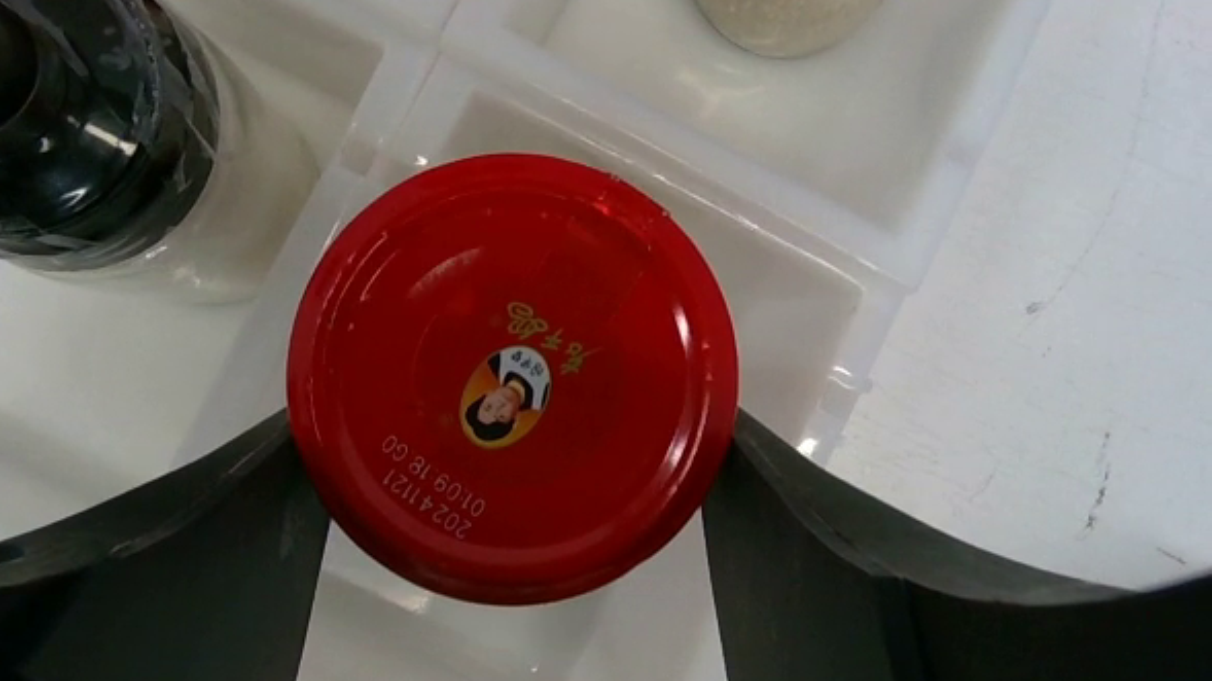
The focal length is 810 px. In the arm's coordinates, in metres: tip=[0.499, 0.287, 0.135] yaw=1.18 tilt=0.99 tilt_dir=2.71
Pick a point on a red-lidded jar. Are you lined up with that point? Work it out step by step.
Red-lidded jar: pixel (513, 359)
Going straight down, the gripper lands at: (520, 416)
Gap right in the picture ≈ -0.002 m
Gap up in the picture ≈ 0.009 m
Picture right, in the arm's axes = (cos(yaw), sin(yaw)) = (cos(1.18), sin(1.18)) = (0.381, 0.925)
Picture up, in the arm's axes = (-sin(yaw), cos(yaw)) = (-0.925, 0.381)
Move = gap right × picture right + gap up × picture up = -0.002 × (0.381, 0.925) + 0.009 × (-0.925, 0.381) = (-0.009, 0.002) m
Target = tip + move = (0.499, 0.287) + (-0.009, 0.002) = (0.490, 0.289) m
Length of the move = √((-0.009)² + 0.002²) = 0.009 m
Lined up (within 0.02 m)? 0.009 < 0.02, so yes
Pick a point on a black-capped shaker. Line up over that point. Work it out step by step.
Black-capped shaker: pixel (58, 110)
Going straight down, the gripper lands at: (520, 416)
Gap right in the picture ≈ -0.077 m
Gap up in the picture ≈ 0.050 m
Picture right, in the arm's axes = (cos(yaw), sin(yaw)) = (cos(1.18), sin(1.18)) = (0.381, 0.925)
Picture up, in the arm's axes = (-sin(yaw), cos(yaw)) = (-0.925, 0.381)
Move = gap right × picture right + gap up × picture up = -0.077 × (0.381, 0.925) + 0.050 × (-0.925, 0.381) = (-0.076, -0.052) m
Target = tip + move = (0.499, 0.287) + (-0.076, -0.052) = (0.423, 0.235) m
Length of the move = √((-0.076)² + (-0.052)²) = 0.092 m
Lined up already (within 0.02 m)? 0.092 ≥ 0.02, so no
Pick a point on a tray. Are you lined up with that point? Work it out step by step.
Tray: pixel (889, 266)
Going straight down, the gripper lands at: (520, 416)
Gap right in the picture ≈ 0.084 m
Gap up in the picture ≈ 0.035 m
Picture right, in the arm's axes = (cos(yaw), sin(yaw)) = (cos(1.18), sin(1.18)) = (0.381, 0.925)
Picture up, in the arm's axes = (-sin(yaw), cos(yaw)) = (-0.925, 0.381)
Move = gap right × picture right + gap up × picture up = 0.084 × (0.381, 0.925) + 0.035 × (-0.925, 0.381) = (0.000, 0.091) m
Target = tip + move = (0.499, 0.287) + (0.000, 0.091) = (0.499, 0.378) m
Length of the move = √(0.000² + 0.091²) = 0.091 m
Lined up (within 0.02 m)? 0.091 ≥ 0.02, so no
